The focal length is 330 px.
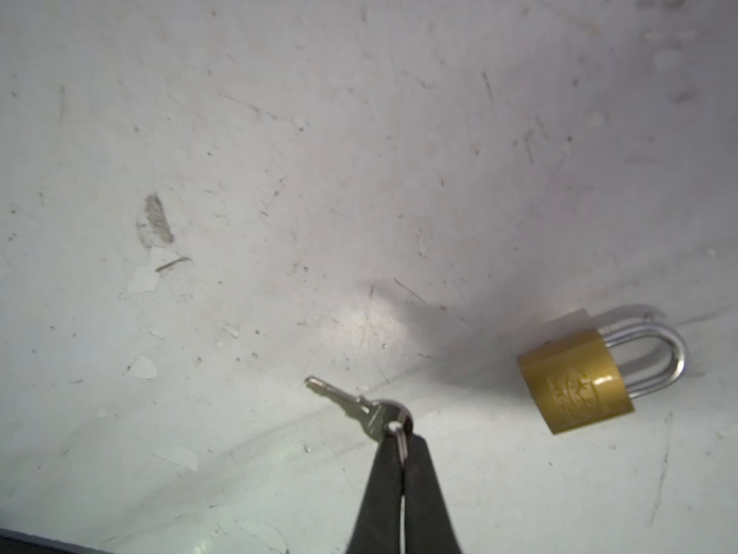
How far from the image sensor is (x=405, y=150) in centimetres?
9.6

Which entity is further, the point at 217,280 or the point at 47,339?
the point at 47,339

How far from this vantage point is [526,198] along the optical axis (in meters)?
0.089

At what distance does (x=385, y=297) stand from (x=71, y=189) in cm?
13.4

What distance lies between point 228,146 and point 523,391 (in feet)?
0.411

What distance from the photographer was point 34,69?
13.0cm

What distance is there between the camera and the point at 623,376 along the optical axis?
9.4 cm

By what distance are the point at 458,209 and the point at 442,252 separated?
14 mm

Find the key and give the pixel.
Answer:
[358, 407]

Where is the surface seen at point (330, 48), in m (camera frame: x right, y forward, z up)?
(-0.011, 0.095, 0.062)

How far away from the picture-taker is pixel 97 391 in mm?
179

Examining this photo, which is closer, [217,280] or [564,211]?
[564,211]

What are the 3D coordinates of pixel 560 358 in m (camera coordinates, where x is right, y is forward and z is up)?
(0.055, 0.091, -0.022)

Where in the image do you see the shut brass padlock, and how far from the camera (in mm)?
(575, 385), 90 mm

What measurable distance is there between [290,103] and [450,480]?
0.138 metres

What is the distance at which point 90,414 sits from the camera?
0.613ft

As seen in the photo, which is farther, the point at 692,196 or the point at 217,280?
the point at 217,280

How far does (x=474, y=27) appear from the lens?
0.081 metres

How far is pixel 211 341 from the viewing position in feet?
0.473
